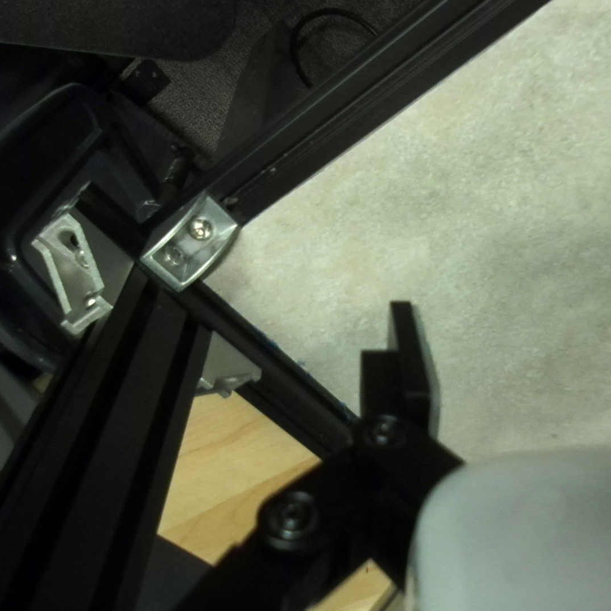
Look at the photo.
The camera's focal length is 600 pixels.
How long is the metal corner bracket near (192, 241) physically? 3.5cm
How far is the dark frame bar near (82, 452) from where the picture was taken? 16.2cm
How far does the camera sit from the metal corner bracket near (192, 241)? 22.7cm
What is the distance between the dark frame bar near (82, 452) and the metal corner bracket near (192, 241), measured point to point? 9.2cm
